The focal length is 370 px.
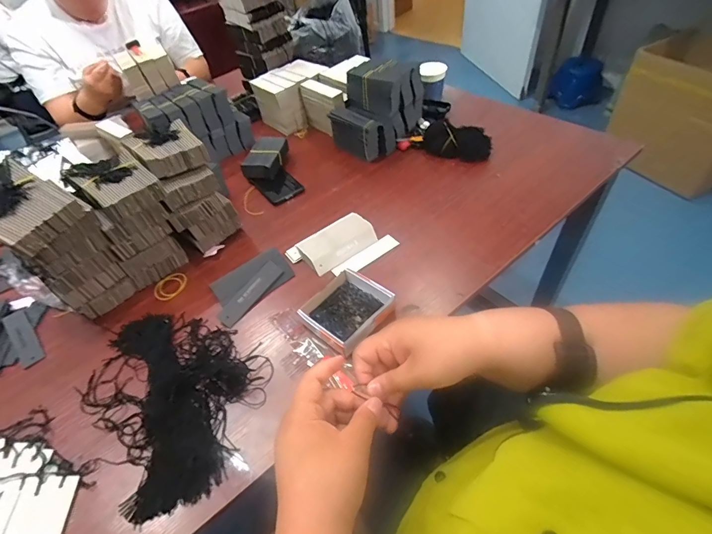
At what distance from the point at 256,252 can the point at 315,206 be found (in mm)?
161

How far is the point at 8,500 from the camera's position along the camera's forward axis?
1.412 feet

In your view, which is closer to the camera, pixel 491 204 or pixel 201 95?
pixel 491 204

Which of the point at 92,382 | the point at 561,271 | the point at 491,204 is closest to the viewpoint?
the point at 92,382

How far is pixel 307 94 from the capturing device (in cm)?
91.1

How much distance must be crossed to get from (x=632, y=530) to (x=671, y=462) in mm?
41

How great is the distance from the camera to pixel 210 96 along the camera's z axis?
2.725ft

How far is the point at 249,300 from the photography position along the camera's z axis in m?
0.61

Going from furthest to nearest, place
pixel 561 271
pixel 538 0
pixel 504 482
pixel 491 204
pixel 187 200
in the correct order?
pixel 538 0, pixel 561 271, pixel 491 204, pixel 187 200, pixel 504 482

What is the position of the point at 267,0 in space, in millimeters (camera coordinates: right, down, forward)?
(-209, -632, 887)

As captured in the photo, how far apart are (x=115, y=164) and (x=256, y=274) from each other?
0.961 ft

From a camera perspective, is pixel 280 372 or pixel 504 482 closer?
pixel 504 482

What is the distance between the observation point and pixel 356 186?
2.604ft

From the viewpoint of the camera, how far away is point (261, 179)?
83.5 cm

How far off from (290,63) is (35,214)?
761mm

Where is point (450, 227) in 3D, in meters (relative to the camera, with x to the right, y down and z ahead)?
(0.173, -0.073, 0.683)

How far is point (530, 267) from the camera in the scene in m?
1.41

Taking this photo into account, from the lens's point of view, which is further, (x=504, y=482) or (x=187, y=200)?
(x=187, y=200)

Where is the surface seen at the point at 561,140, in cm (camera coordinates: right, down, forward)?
(44.8, -27.6, 81.6)

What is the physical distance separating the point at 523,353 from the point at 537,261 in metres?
1.18

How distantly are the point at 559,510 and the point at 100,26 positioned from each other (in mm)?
1477

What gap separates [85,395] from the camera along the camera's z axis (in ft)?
1.76

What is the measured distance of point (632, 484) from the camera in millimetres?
193
